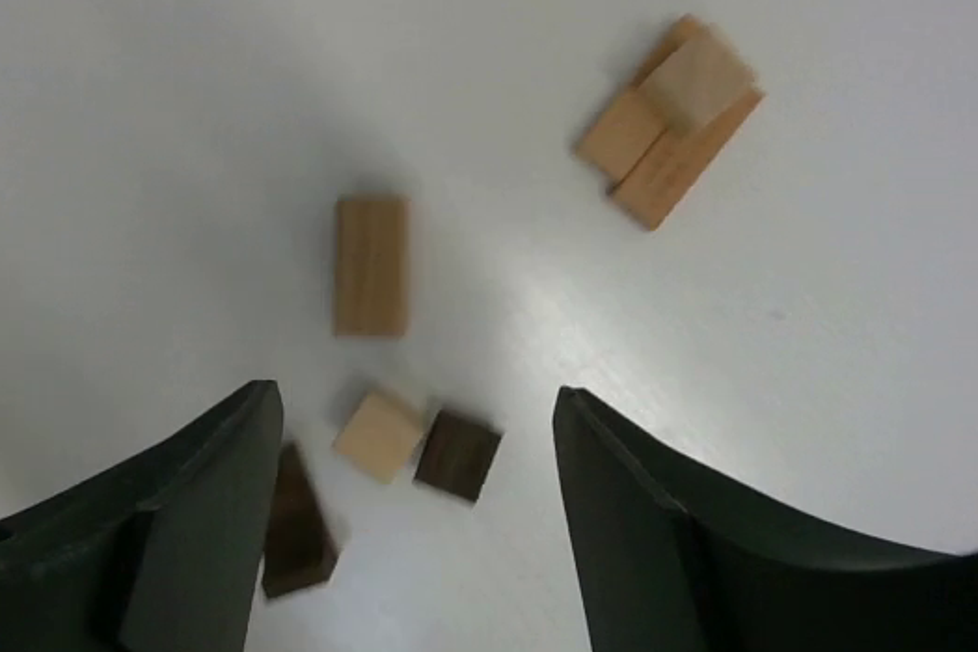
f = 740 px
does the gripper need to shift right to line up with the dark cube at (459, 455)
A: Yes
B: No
A: Yes
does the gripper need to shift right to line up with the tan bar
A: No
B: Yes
A: No
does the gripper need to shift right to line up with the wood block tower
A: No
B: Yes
B: Yes
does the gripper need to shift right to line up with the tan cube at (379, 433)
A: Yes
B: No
B: No
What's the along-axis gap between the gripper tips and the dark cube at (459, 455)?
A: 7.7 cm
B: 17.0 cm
A: 7.7 cm
